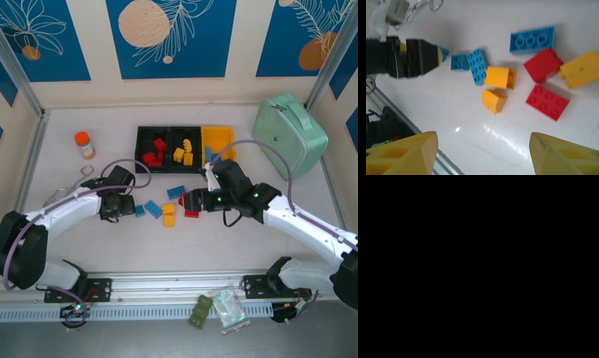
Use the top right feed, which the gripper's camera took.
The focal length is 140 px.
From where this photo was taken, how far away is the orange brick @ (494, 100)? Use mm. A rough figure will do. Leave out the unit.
225
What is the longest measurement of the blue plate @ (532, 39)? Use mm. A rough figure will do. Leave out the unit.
64
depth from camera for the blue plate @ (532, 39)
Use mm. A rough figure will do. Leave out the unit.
214
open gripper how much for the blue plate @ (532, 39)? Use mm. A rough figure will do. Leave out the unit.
33
